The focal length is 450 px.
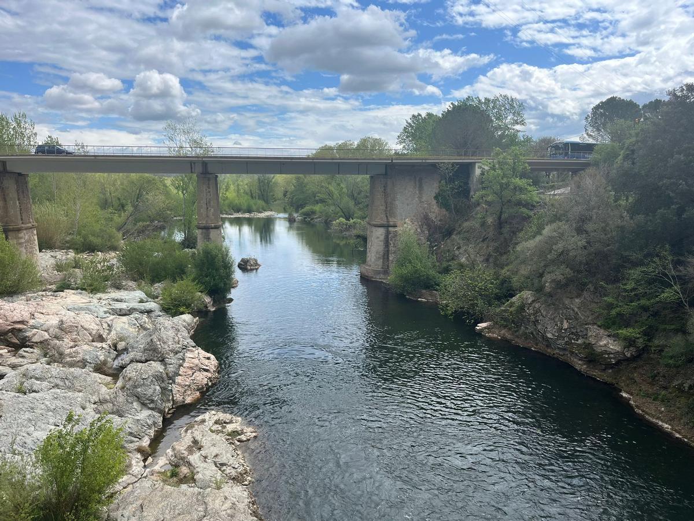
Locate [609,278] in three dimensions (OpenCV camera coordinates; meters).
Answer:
(16.35, 1.10, 28.34)

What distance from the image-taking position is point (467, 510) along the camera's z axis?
16.1 m

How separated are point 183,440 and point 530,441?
15087mm

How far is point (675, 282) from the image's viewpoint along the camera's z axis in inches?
957

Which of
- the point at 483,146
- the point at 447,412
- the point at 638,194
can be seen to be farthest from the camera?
the point at 483,146

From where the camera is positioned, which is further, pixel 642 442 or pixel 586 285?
pixel 586 285

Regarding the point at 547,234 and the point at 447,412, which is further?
the point at 547,234

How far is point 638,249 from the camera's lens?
86.9ft

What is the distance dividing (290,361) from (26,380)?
13722 mm

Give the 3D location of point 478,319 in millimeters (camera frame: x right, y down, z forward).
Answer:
(10569, 4762, 36531)

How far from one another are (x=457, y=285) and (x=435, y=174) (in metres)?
18.0

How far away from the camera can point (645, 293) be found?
84.3 ft

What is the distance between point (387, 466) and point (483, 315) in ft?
66.6

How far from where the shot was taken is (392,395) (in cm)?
2444

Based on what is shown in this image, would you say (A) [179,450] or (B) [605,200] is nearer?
(A) [179,450]

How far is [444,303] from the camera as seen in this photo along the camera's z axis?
38.9 metres

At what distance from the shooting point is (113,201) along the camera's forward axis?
76750 mm

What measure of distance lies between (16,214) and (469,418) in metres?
43.3

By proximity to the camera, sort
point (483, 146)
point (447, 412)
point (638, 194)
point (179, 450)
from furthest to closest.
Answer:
point (483, 146) > point (638, 194) > point (447, 412) > point (179, 450)

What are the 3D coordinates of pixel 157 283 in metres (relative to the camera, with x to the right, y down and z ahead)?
(-17.10, 2.11, 40.94)

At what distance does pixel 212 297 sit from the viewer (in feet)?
134

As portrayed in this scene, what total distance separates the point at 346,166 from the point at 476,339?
25.7 m

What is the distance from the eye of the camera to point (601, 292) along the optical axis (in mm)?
28250
